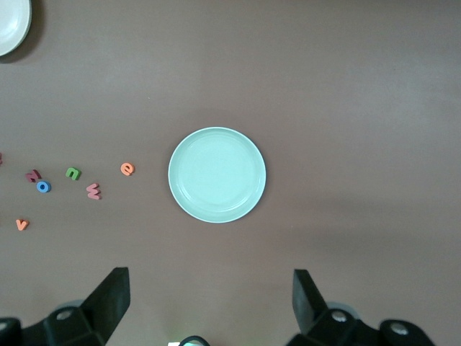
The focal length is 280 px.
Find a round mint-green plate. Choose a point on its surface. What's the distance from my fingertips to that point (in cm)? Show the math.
Where the fingertips would meet: pixel (213, 275), depth ≈ 16.4 cm
Round mint-green plate: pixel (217, 169), depth ≈ 58.4 cm
Forward = object depth − fingertip depth = 58.4 − 16.4 = 42.0 cm
Right of the fingertips ≈ -2.1 cm
Down from the fingertips ≈ -6.9 cm
Total distance = √(forward² + right² + down²) = √(42.0² + (-2.1)² + (-6.9)²) = 42.6 cm
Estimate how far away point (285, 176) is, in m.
0.587
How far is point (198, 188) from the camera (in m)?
0.593
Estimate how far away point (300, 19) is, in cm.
52.9
